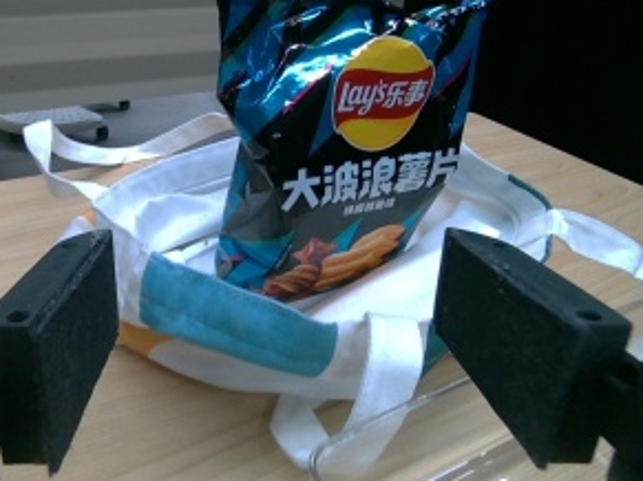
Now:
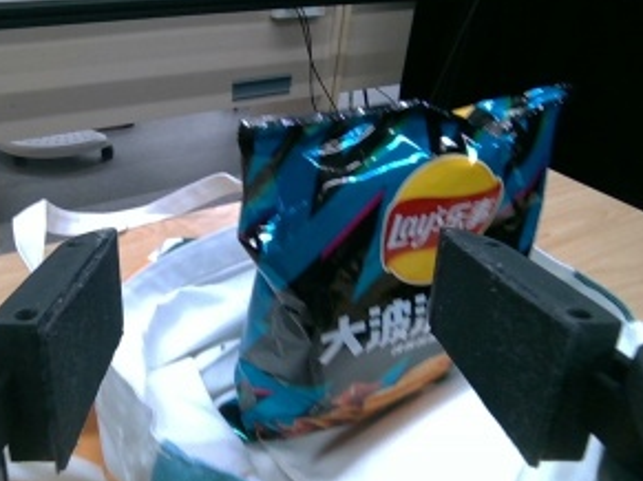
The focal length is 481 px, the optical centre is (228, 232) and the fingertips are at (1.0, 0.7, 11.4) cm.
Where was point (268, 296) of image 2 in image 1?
[242, 163]
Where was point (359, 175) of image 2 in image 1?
[316, 44]
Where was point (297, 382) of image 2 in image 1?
[264, 238]
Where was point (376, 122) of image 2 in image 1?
[330, 3]
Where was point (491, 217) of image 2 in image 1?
[425, 98]
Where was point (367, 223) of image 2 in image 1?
[321, 87]
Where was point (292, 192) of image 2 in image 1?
[261, 55]
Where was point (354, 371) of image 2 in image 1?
[312, 225]
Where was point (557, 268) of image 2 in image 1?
[493, 172]
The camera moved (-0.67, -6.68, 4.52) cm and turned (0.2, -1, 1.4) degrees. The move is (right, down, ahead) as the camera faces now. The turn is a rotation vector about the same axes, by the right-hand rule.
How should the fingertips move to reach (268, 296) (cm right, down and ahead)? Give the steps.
In image 1: (242, 163)
Lens distortion: small
Without the rotation = (242, 163) rotated by (-0.2, 1, -1.4) degrees = (249, 164)
Shift in y = 164 − 296 = -132 px
Pixels from centre = 164 − 232 = -68 px
Depth = (focal length × move down − pixels from centre × move ahead) / shift = (481 × (-6.68) − (-68) × 4.52) / (-132) = (-3213.08 − (-307.36)) / (-132) = -2905.72 / (-132) = 22.0 cm
Right of the camera = (x − centre x) × depth / focal length = (268 − 228) × 22.0 / 481 = 1.8 cm
Down from the camera = (y − centre y) × depth / focal length = (296 − 232) × 22.0 / 481 = 2.9 cm
From the fingertips = (right, down, depth) − fingertips = (1.8, 2.9, 22.0) − (1.0, 0.7, 11.4) = (0.8, 2.2, 10.6) cm
Would closing now pinch that exact spot? no
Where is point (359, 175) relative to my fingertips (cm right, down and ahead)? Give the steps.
In image 1: (316, 44)
Lens distortion: small
Without the rotation = (316, 44) rotated by (-0.2, 1, -1.4) degrees = (320, 43)
Shift in y = 43 − 175 = -132 px
Pixels from centre = 43 − 232 = -189 px
Depth = (focal length × move down − pixels from centre × move ahead) / shift = (481 × (-6.68) − (-189) × 4.52) / (-132) = (-3213.08 − (-854.28)) / (-132) = -2358.8 / (-132) = 17.9 cm
Right of the camera = (x − centre x) × depth / focal length = (359 − 228) × 17.9 / 481 = 4.9 cm
Down from the camera = (y − centre y) × depth / focal length = (175 − 232) × 17.9 / 481 = -2.1 cm
From the fingertips = (right, down, depth) − fingertips = (4.9, -2.1, 17.9) − (1.0, 0.7, 11.4) = (3.9, -2.8, 6.5) cm
Would closing now pinch that exact spot? no
